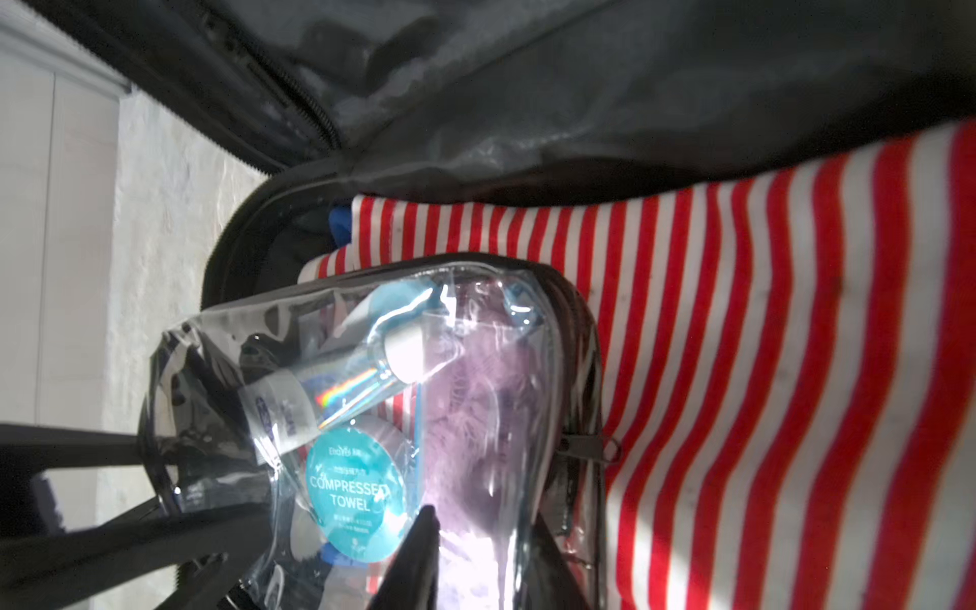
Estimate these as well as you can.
In the photo, does the red-and-white striped garment located at (781, 293) appear to the left of the hand? Return a boolean.
false

In image space from the wrist cam, does the gripper go up or down toward the red-and-white striped garment located at (781, 293)?
up

How far into the scene is the red-and-white striped garment located at (781, 293), counting from the camera (cm)?
8.6 cm

